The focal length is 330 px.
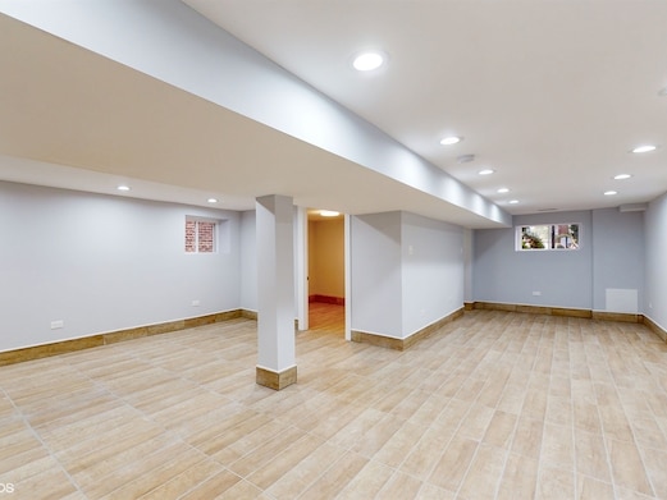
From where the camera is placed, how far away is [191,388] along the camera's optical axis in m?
3.41

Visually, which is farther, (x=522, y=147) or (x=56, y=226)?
(x=56, y=226)

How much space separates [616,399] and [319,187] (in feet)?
11.4

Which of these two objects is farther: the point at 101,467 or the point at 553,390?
the point at 553,390

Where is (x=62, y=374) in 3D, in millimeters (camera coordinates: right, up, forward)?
(-3175, -1450, 3743)

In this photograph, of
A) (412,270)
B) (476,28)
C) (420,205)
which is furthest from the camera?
(412,270)

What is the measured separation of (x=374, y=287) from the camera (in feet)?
16.9

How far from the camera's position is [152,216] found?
5.63 metres

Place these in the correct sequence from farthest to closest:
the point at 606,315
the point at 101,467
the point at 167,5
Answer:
1. the point at 606,315
2. the point at 101,467
3. the point at 167,5

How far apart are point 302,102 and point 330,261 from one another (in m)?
8.32

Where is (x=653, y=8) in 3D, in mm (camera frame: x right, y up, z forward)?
(1208, 917, 1327)

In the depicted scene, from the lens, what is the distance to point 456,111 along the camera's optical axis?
7.41 feet

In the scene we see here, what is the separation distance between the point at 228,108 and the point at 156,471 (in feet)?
7.47

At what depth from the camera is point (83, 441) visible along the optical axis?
7.92 feet

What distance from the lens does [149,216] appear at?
18.3 feet

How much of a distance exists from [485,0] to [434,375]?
3597 mm

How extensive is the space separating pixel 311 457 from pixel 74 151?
2487 mm

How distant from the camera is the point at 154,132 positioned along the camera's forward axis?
165 centimetres

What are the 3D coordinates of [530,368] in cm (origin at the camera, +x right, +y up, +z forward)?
(238, -145, 418)

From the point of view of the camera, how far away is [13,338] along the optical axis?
4.05m

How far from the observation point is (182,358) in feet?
14.3

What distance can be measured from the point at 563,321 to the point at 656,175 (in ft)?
12.4

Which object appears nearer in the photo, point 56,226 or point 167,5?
point 167,5
